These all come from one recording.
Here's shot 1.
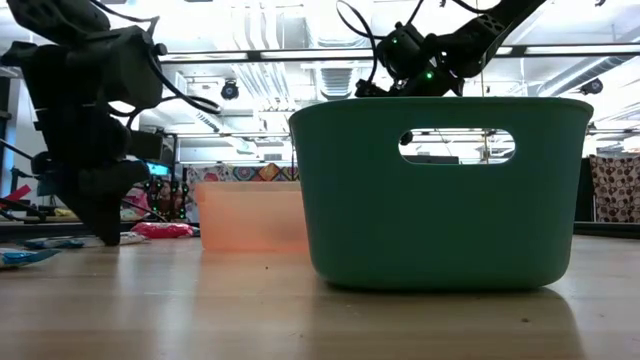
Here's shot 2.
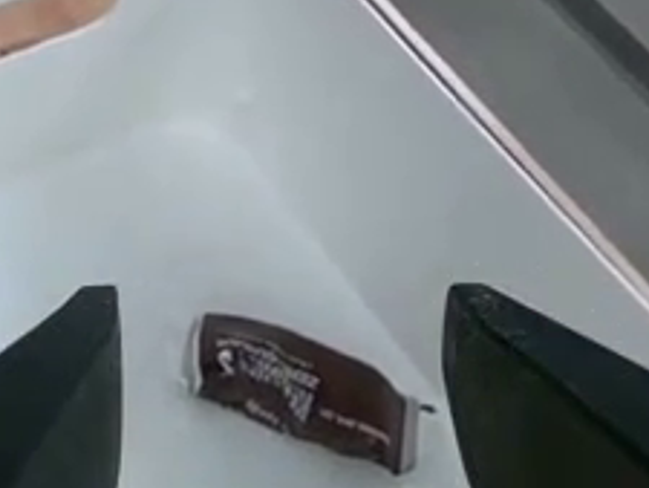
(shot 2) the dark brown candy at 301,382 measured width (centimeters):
2.4
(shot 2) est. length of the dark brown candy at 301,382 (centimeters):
6.1
